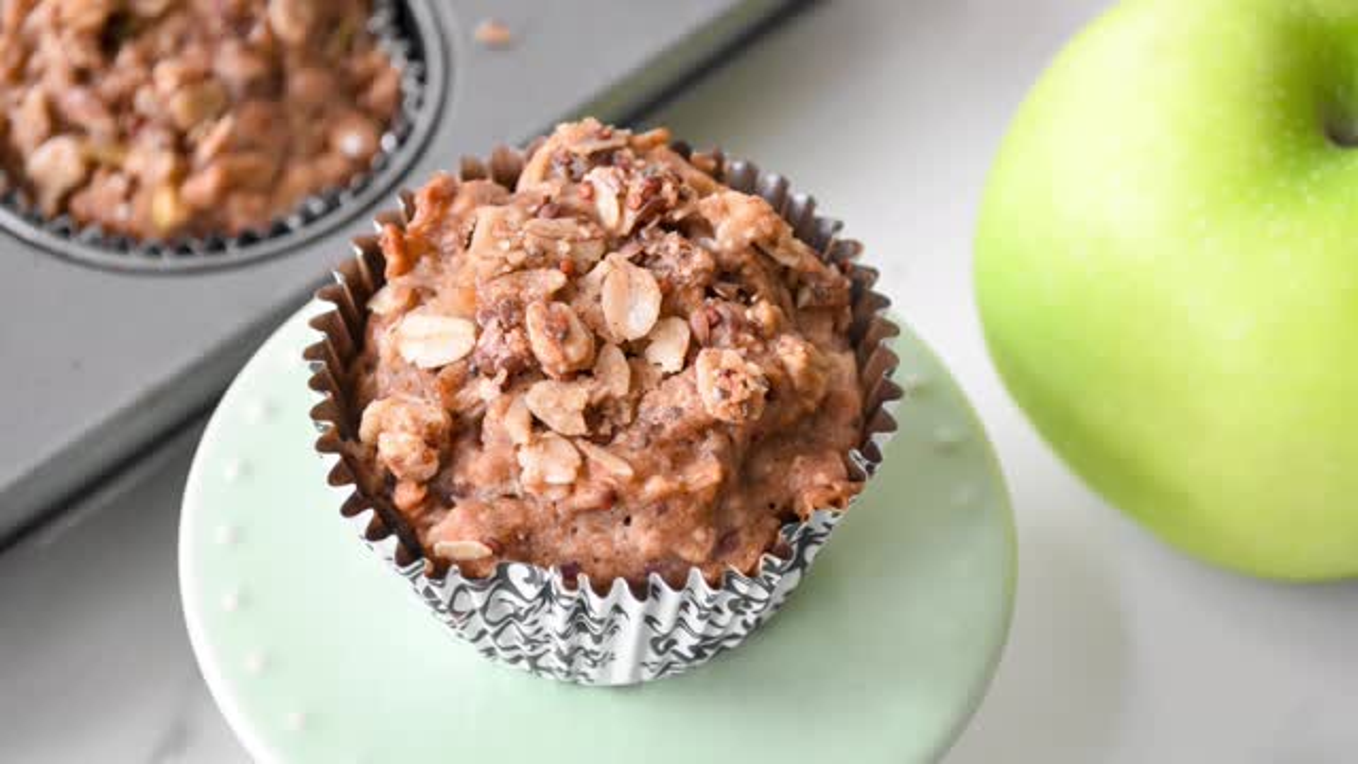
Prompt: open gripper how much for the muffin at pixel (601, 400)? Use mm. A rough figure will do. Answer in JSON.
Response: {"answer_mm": 69}

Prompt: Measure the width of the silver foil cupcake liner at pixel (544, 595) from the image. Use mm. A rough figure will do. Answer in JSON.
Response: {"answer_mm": 67}

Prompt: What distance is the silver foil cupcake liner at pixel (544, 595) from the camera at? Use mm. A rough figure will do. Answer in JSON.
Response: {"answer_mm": 296}

